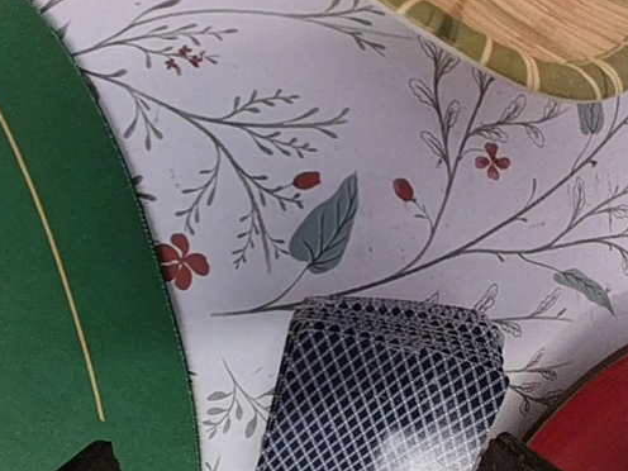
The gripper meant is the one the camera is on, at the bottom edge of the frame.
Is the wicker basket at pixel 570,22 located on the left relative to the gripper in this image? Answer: no
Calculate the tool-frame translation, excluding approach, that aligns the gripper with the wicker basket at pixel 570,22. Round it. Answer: 9 centimeters to the right and 11 centimeters up
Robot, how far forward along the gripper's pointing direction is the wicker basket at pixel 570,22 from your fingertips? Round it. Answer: roughly 7 centimeters
